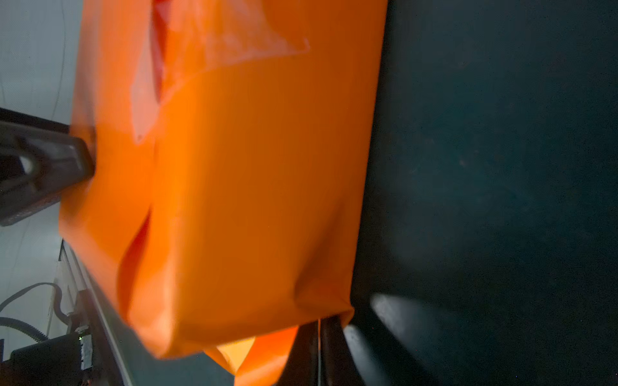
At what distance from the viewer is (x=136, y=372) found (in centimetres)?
21.5

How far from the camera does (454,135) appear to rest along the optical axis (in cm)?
8.4

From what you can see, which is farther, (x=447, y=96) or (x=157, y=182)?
(x=447, y=96)

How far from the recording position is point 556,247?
67 mm

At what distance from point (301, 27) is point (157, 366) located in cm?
27.3

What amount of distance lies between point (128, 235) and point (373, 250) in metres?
0.090

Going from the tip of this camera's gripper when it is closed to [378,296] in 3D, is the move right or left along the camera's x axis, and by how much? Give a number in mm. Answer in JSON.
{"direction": "right", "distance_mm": 29}

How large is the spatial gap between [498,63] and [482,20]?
18mm

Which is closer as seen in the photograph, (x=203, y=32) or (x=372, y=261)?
(x=203, y=32)

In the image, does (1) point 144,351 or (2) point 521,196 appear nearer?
(2) point 521,196

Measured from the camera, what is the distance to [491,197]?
0.252 ft

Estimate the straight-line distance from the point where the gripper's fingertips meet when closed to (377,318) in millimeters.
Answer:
28

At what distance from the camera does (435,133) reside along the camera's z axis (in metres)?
0.088

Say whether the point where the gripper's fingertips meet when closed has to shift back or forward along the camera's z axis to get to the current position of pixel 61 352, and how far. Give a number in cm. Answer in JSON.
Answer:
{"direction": "forward", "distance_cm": 15.3}

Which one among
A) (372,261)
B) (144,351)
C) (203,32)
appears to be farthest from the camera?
(144,351)

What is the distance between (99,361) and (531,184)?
42.3cm

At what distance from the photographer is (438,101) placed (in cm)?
8.8

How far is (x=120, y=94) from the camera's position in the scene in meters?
0.073

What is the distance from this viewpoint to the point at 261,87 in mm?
51

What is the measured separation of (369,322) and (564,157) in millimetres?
90

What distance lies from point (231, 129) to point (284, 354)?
0.310ft

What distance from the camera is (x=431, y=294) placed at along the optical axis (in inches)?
3.33

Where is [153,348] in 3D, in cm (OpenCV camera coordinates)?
(-4.2, 3.9, 5.6)

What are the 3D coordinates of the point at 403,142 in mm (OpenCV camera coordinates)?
(38, -18, 95)

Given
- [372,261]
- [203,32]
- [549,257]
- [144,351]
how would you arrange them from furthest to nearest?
1. [144,351]
2. [372,261]
3. [549,257]
4. [203,32]

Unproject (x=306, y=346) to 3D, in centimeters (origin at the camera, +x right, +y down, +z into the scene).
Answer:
(-0.3, 4.6, 6.6)

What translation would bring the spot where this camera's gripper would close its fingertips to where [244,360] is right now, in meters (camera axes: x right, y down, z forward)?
(-0.036, 0.033, 0.016)
